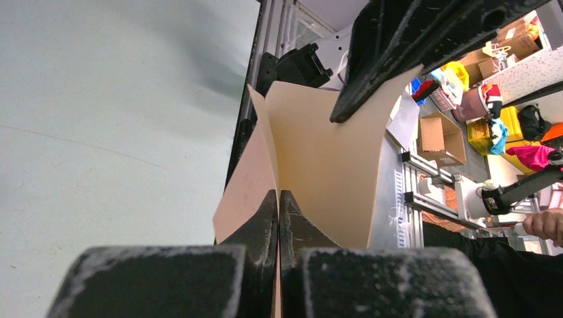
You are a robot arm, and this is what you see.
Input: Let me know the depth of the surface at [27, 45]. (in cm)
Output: 35.8 centimetres.
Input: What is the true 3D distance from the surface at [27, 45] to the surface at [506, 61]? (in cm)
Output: 402.7 centimetres.
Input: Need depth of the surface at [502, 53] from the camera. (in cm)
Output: 312.9 centimetres.
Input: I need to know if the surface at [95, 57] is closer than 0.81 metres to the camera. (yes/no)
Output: Yes.
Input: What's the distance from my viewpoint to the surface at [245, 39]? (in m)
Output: 0.584 metres.
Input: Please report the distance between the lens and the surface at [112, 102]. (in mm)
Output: 401 millimetres.
